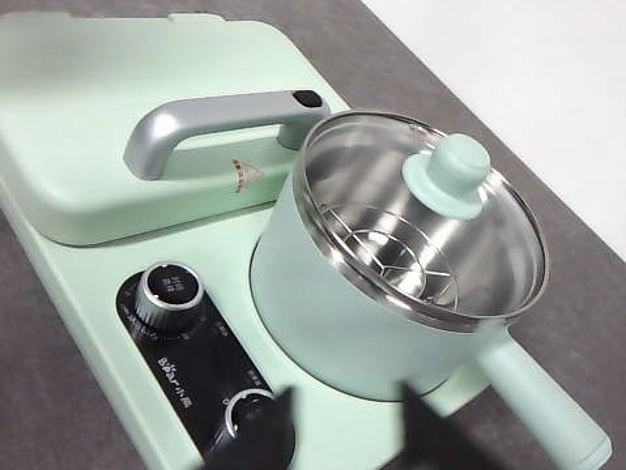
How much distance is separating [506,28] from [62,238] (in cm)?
58.2

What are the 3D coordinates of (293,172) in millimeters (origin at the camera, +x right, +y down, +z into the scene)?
(-10, -33, 318)

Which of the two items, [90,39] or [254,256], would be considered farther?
[90,39]

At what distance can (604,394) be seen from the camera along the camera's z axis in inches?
19.63

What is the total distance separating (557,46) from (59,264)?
584 mm

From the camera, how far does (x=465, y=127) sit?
0.722 meters

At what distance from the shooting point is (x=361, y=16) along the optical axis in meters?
0.808

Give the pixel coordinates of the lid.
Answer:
(426, 218)

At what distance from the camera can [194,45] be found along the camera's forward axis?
447 millimetres

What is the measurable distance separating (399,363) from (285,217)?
99mm

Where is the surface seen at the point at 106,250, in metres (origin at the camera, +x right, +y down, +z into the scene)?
(-0.115, 0.009, 0.338)

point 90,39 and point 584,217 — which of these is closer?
point 90,39

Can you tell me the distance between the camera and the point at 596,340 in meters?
0.545

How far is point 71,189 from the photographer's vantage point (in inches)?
12.52

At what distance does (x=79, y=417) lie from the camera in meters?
0.327

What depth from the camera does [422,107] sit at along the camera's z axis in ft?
2.330

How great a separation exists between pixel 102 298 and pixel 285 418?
0.744ft

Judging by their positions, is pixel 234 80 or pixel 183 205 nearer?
pixel 183 205
